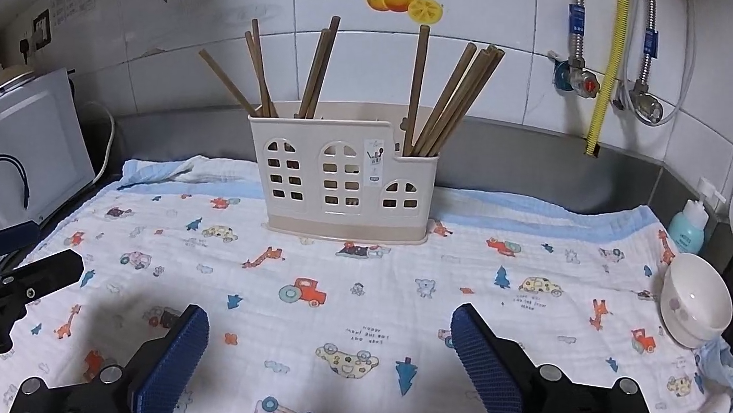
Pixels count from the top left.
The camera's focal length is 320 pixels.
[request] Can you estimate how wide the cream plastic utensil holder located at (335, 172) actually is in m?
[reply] 0.186 meters wide.
